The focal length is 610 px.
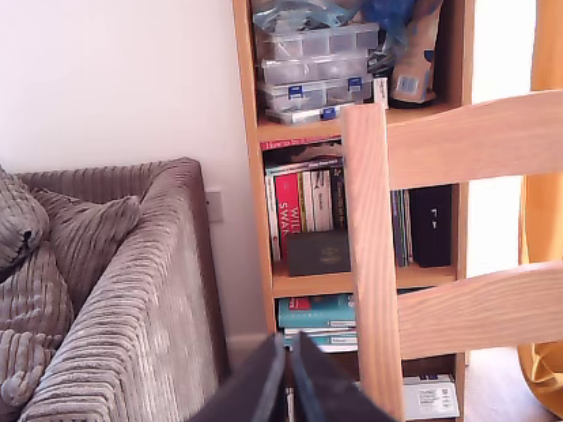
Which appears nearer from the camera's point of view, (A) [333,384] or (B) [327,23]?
(A) [333,384]

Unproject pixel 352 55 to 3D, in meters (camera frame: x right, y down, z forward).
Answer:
(0.137, -0.301, 1.190)

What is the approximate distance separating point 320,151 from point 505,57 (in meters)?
0.441

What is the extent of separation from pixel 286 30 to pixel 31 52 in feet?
1.905

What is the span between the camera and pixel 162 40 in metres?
1.330

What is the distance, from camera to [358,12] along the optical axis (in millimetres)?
1186

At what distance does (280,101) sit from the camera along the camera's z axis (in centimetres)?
120.4

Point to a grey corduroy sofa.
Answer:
(14,319)

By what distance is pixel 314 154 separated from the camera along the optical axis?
4.330 ft

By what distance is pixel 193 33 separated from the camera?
1.325 meters

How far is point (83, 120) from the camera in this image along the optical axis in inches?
54.75

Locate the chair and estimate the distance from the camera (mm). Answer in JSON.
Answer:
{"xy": [529, 298], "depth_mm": 451}

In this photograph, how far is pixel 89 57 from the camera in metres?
1.341

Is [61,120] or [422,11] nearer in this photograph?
[422,11]

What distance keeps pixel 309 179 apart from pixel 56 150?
599 millimetres

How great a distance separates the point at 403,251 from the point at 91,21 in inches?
32.67

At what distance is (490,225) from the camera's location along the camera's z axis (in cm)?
144.5

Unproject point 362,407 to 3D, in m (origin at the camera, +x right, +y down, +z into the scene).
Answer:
(0.012, 0.030, 0.096)
